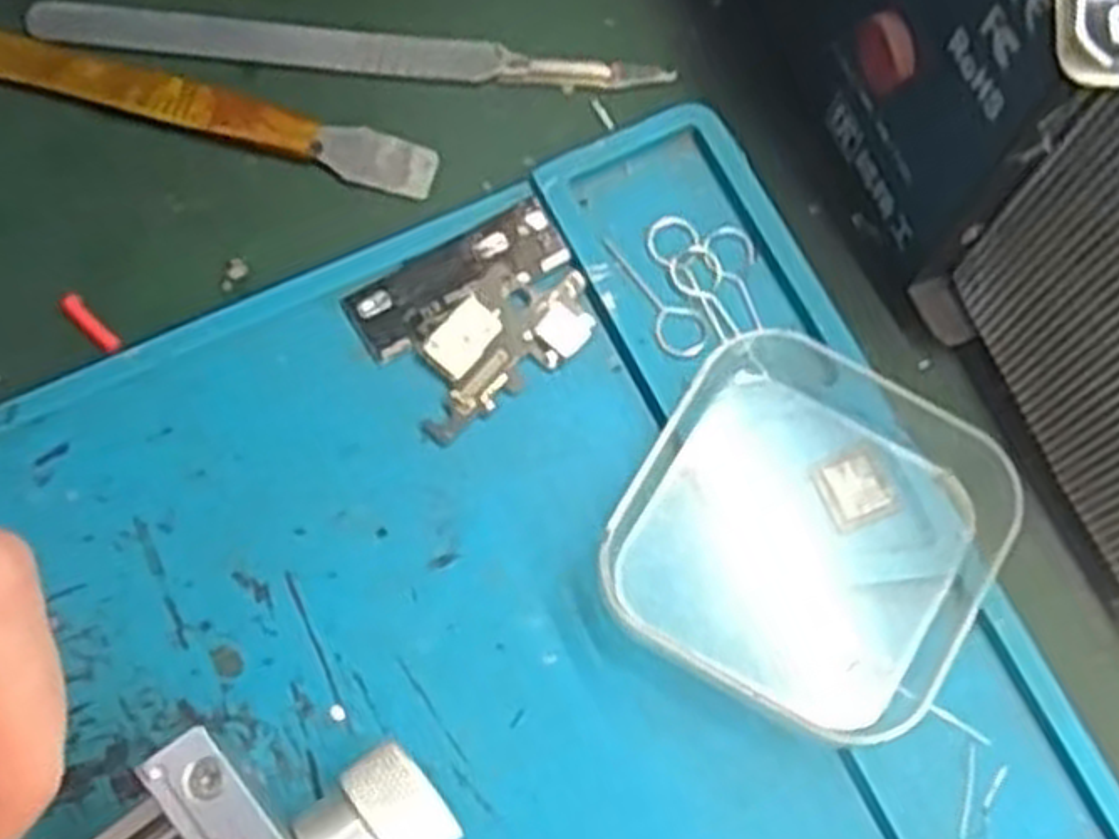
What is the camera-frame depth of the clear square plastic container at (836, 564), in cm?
22.5
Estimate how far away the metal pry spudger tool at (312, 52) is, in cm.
25.1
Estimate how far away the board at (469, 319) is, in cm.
23.7
